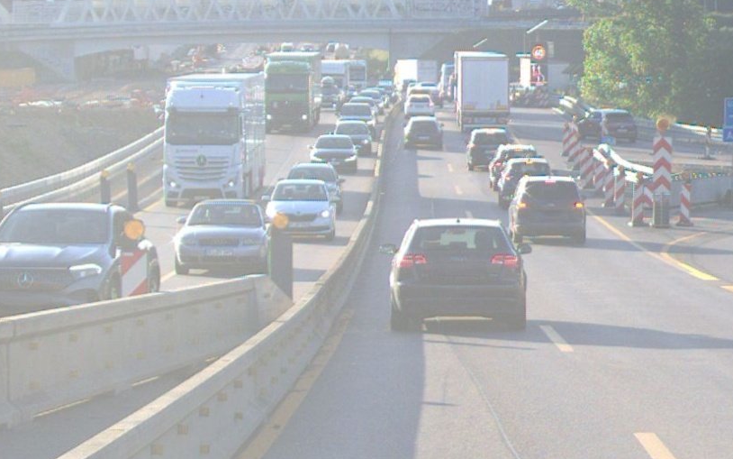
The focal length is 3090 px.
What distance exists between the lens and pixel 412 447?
21238 mm

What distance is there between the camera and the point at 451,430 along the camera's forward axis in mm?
22903

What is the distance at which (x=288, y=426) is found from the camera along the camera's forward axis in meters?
22.9

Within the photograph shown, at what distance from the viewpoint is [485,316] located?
3812 cm
